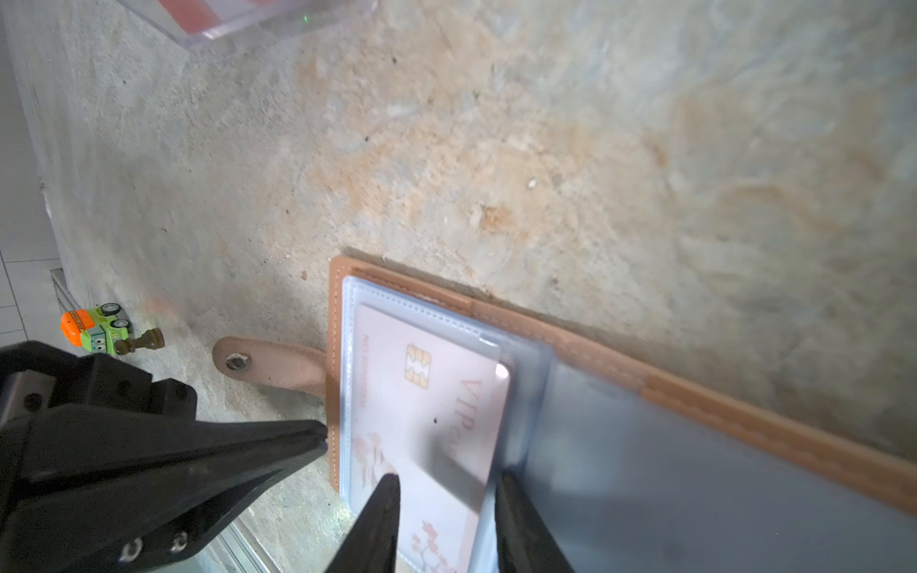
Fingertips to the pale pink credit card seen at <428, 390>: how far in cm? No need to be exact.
3
